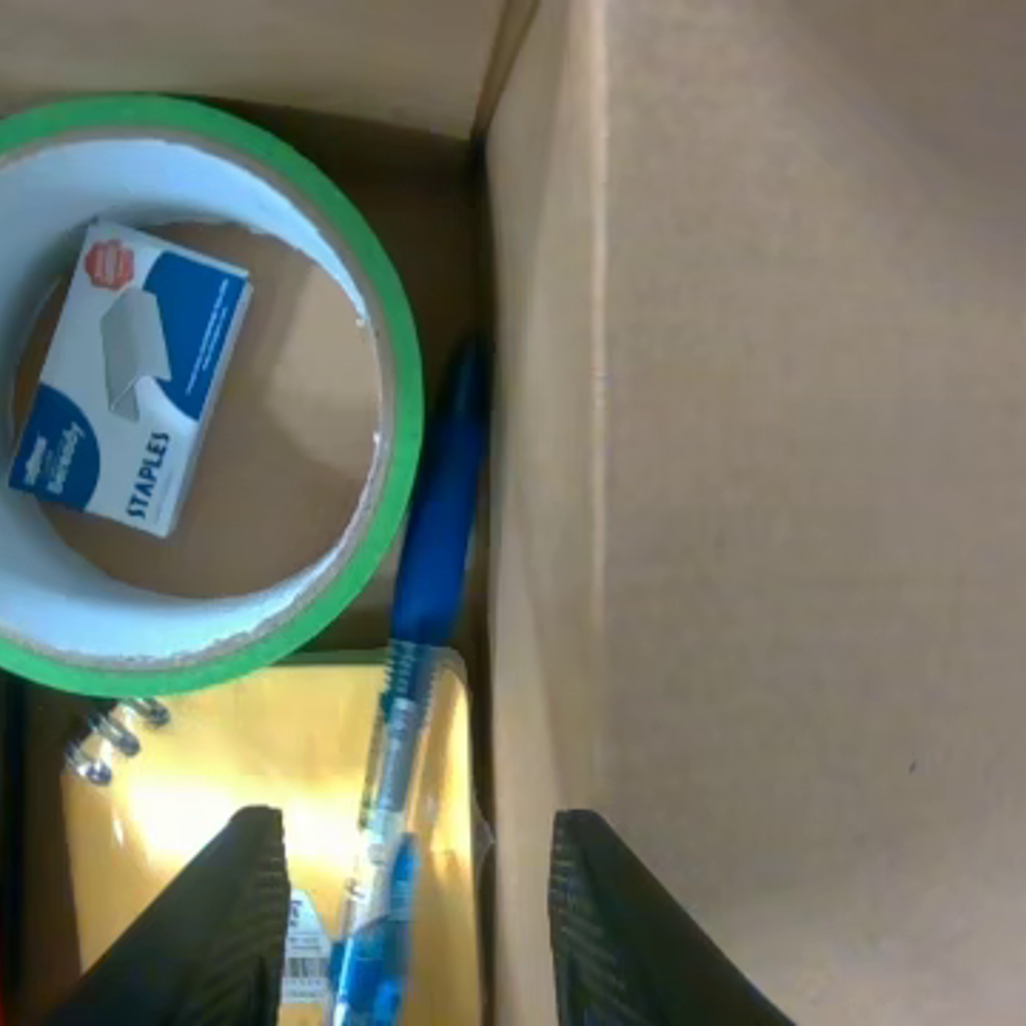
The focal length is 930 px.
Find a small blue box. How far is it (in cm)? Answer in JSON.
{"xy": [126, 377], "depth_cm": 17.1}
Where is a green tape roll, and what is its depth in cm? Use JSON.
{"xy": [332, 488], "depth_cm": 18.9}
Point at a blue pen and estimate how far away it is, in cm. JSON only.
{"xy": [428, 617], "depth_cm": 17.0}
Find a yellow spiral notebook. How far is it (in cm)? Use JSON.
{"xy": [189, 813], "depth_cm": 17.6}
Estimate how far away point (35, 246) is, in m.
0.159
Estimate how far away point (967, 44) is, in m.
0.096
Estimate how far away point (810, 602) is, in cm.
9.8
